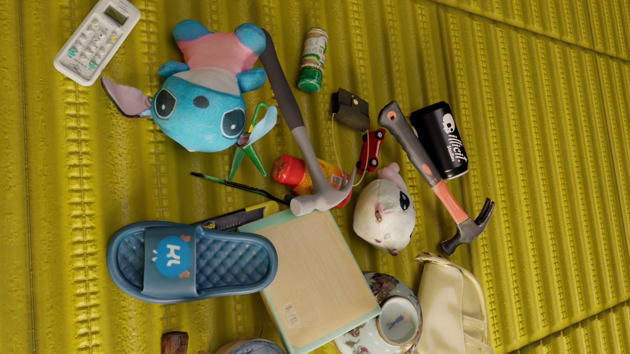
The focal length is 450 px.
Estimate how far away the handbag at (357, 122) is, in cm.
77.4
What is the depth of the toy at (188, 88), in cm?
61.3
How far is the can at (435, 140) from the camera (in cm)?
89.9
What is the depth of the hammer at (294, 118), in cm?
69.8
